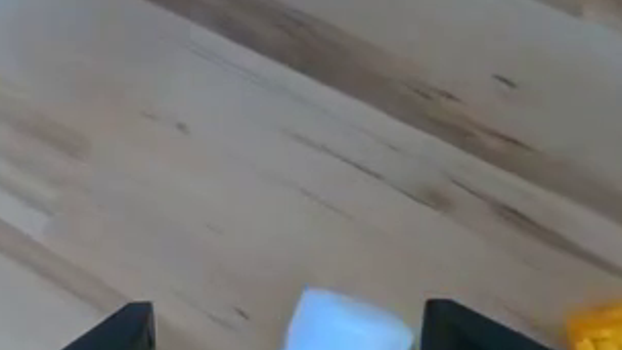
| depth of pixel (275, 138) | 205 mm |
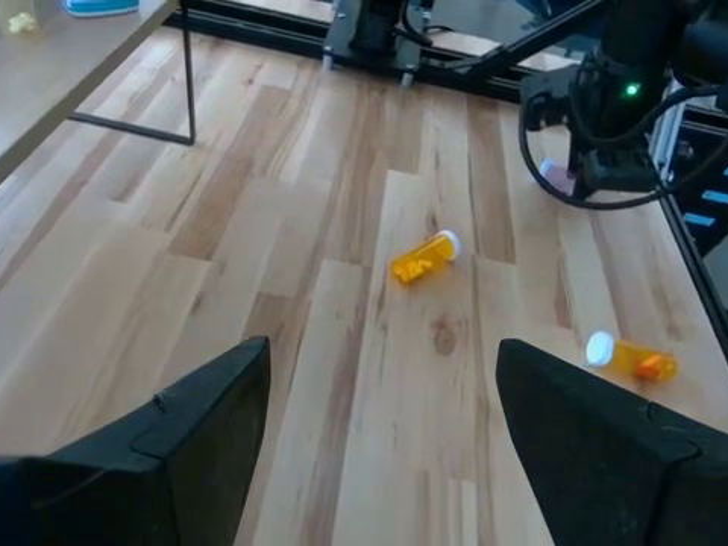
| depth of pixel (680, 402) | 390 mm |
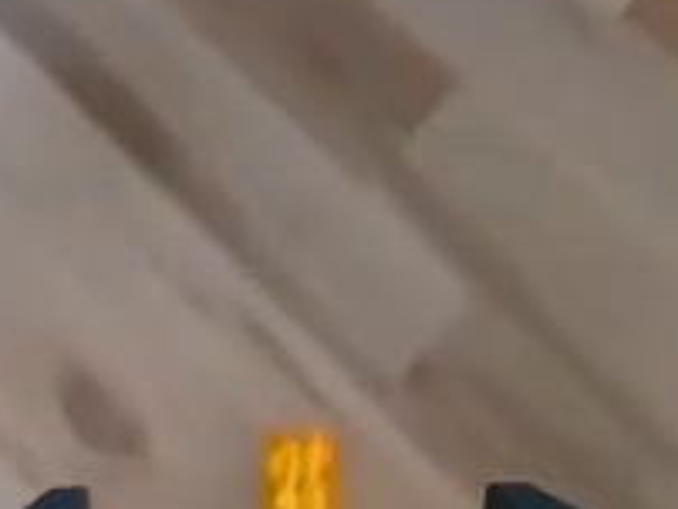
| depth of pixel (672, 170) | 337 mm |
